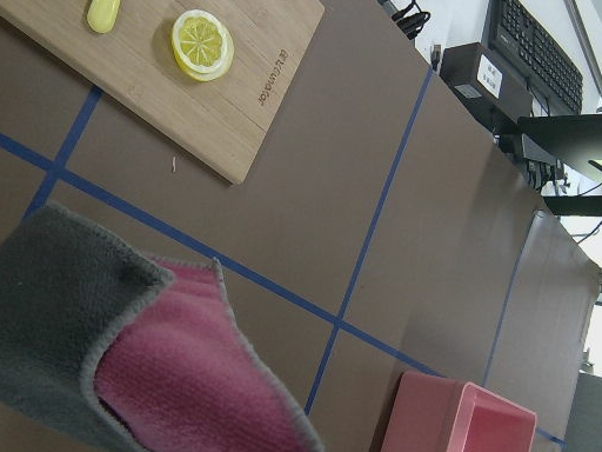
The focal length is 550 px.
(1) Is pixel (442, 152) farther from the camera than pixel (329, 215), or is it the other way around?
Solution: pixel (442, 152)
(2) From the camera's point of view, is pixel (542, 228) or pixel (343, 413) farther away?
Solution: pixel (542, 228)
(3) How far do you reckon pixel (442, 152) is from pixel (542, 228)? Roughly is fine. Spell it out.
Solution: thirty-seven centimetres
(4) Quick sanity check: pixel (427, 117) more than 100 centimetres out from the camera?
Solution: no
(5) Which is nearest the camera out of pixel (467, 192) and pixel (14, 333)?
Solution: pixel (14, 333)
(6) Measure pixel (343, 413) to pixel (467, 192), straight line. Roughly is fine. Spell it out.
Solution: forty-one centimetres
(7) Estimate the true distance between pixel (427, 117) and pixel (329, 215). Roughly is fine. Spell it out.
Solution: twenty-five centimetres
